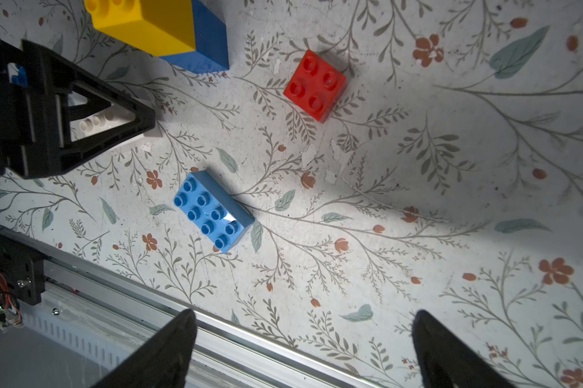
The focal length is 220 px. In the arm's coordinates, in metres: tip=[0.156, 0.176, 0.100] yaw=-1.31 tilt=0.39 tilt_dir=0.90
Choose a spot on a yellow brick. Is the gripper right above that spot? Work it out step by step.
Yellow brick: at (153, 25)
Where the gripper would land: (334, 242)
Offset right in the image ≈ -0.088 m
Offset up in the image ≈ 0.127 m
Image right, in the arm's axes = (cos(yaw), sin(yaw)) = (cos(-1.31), sin(-1.31)) = (0.258, -0.966)
Image up, in the arm's axes = (-sin(yaw), cos(yaw)) = (0.966, 0.258)
Move = offset right · image right + offset up · image up = -0.088 · (0.258, -0.966) + 0.127 · (0.966, 0.258) = (0.100, 0.118) m
New position = tip + move = (0.156, 0.176) + (0.100, 0.118) = (0.256, 0.294) m
Distance to move = √(0.100² + 0.118²) = 0.155 m
Lined up (within 0.02 m)? 0.155 ≥ 0.02, so no
